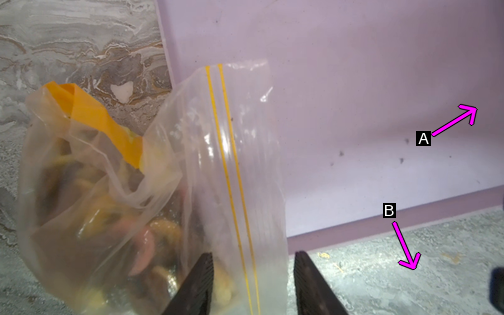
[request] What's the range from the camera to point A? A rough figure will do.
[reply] ~0.16 m.
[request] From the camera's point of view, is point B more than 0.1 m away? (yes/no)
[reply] Yes.
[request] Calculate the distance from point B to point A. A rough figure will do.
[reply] ~0.12 m.
